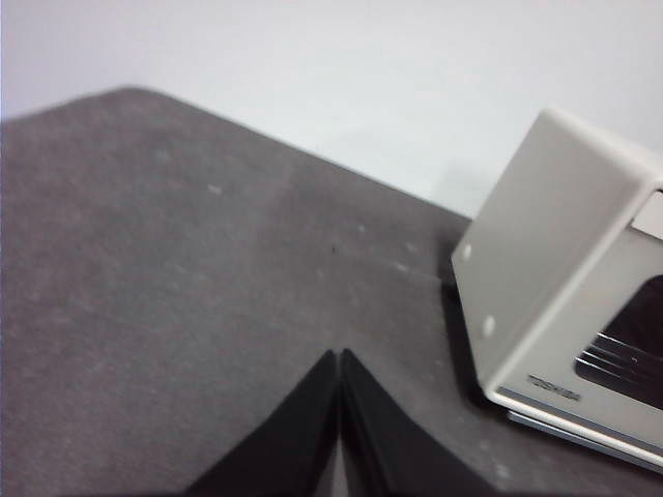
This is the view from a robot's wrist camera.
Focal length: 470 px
### How far apart are the surface at (350, 181) and the surface at (110, 224) in real space, point to point?
Close to 387mm.

### Going by depth from the camera, is the surface at (541, 38) the nearer one relative to the surface at (110, 224)?
No

### Depth-wise, how much farther is the surface at (350, 181) than the surface at (427, 304)?
by 232mm

### Say which is more distant from the camera: the surface at (589, 390) or the surface at (66, 24).
the surface at (66, 24)

### How far into the scene is the surface at (37, 304), counting from the camera?
Close to 292mm.

### what is distance between the surface at (589, 390) and the surface at (37, 304)
367mm

